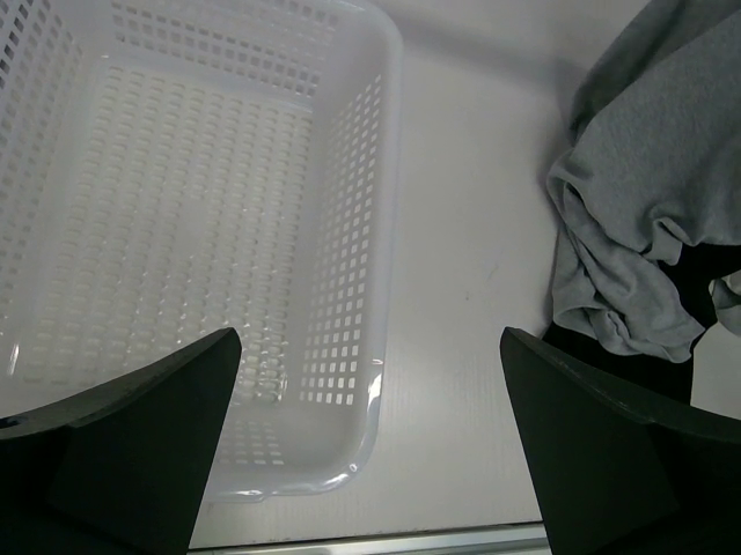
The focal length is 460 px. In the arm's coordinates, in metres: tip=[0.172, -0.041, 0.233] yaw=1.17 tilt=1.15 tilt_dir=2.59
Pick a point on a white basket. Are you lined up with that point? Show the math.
White basket: pixel (199, 155)
Spot straight below the gripper: (280, 371)
Offset right in the picture ≈ -0.075 m
Offset up in the picture ≈ 0.175 m
Picture right, in the arm's axes = (cos(yaw), sin(yaw)) = (cos(1.17), sin(1.17)) = (0.390, 0.921)
Picture up, in the arm's axes = (-sin(yaw), cos(yaw)) = (-0.921, 0.390)
Move = offset right × picture right + offset up × picture up = -0.075 × (0.390, 0.921) + 0.175 × (-0.921, 0.390) = (-0.190, -0.001) m
Target = tip + move = (0.172, -0.041) + (-0.190, -0.001) = (-0.018, -0.042) m
Distance to move = √((-0.190)² + (-0.001)²) = 0.190 m
Lined up (within 0.02 m)? 0.190 ≥ 0.02, so no
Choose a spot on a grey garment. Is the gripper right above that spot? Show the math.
Grey garment: pixel (646, 184)
Spot straight below the gripper: (280, 371)
Offset right in the picture ≈ 0.356 m
Offset up in the picture ≈ 0.191 m
Picture right, in the arm's axes = (cos(yaw), sin(yaw)) = (cos(1.17), sin(1.17)) = (0.390, 0.921)
Picture up, in the arm's axes = (-sin(yaw), cos(yaw)) = (-0.921, 0.390)
Move = offset right × picture right + offset up × picture up = 0.356 × (0.390, 0.921) + 0.191 × (-0.921, 0.390) = (-0.037, 0.402) m
Target = tip + move = (0.172, -0.041) + (-0.037, 0.402) = (0.135, 0.361) m
Distance to move = √((-0.037)² + 0.402²) = 0.404 m
Lined up (within 0.02 m)? 0.404 ≥ 0.02, so no
